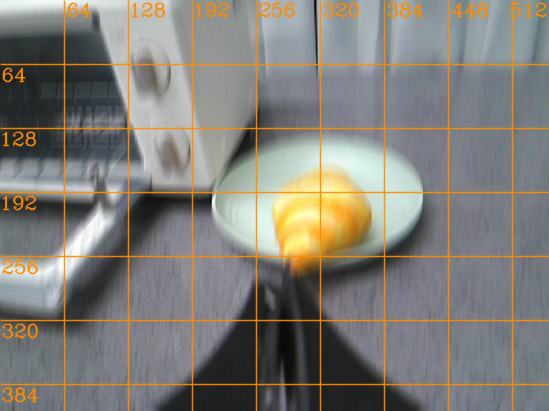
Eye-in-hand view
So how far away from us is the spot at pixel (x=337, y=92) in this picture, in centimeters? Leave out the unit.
65.2

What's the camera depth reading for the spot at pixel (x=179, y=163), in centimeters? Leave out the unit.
39.3

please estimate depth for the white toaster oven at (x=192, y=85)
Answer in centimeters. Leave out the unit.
35.5

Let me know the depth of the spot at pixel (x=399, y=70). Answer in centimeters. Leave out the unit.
69.9

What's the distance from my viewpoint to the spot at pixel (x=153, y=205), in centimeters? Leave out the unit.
45.2

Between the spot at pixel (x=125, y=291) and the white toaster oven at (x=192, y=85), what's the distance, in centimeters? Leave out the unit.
18.1

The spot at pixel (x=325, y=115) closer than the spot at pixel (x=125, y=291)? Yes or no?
no

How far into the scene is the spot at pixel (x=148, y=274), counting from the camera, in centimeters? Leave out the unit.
36.7

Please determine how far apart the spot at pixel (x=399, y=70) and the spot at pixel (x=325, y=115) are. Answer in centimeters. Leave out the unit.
19.6

